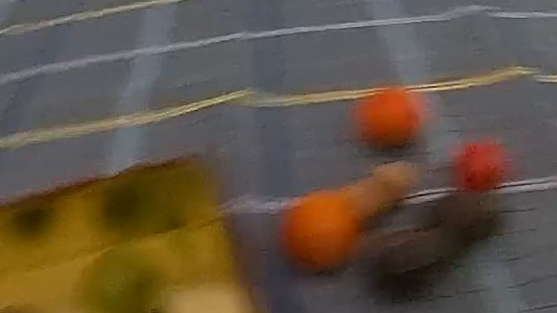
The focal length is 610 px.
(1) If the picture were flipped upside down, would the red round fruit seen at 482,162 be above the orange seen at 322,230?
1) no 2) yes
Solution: 1
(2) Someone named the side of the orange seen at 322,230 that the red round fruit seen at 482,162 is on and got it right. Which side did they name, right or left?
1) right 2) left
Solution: 1
